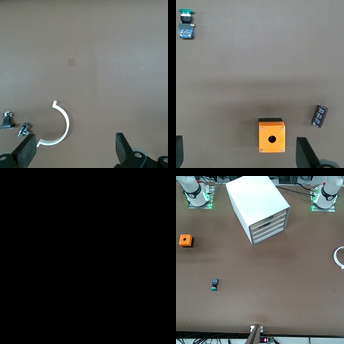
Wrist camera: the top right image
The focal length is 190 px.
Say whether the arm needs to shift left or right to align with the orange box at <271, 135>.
right
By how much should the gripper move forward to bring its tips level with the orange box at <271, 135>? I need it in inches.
around 14.6 inches
